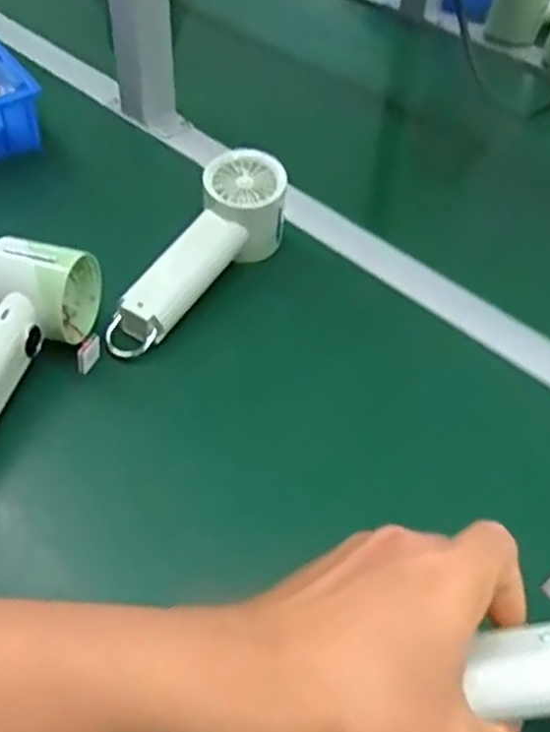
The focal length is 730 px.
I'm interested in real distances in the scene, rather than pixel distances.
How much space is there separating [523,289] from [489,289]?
59 millimetres

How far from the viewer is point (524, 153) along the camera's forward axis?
1.026m

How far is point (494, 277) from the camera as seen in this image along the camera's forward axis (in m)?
1.118

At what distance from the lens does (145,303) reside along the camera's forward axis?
20.40 inches

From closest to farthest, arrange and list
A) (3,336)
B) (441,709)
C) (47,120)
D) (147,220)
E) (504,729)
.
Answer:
(441,709), (504,729), (3,336), (47,120), (147,220)

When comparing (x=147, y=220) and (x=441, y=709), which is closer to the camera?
(x=441, y=709)

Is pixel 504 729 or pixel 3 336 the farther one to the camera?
pixel 3 336

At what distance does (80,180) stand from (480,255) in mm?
608

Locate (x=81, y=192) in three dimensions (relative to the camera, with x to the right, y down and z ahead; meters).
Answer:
(-0.233, -0.207, 0.888)

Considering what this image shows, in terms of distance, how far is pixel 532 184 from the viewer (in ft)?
3.345

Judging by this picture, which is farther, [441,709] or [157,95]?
[157,95]

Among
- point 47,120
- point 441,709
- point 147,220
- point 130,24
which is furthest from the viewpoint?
point 147,220

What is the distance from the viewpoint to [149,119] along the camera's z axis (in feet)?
2.495

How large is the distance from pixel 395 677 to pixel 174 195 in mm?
793

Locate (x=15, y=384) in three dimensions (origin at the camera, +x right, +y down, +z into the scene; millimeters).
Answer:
(-171, 12, 475)

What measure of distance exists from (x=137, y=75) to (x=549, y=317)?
655 mm

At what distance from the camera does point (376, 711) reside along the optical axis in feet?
0.823

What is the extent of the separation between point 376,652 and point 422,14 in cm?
93.4

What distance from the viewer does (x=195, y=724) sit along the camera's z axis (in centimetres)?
25.3

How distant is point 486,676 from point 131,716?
0.141m

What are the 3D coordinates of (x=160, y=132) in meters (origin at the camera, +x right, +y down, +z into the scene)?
(-0.119, -0.240, 0.773)

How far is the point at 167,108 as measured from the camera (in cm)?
75.5

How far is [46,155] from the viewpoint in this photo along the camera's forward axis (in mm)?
838
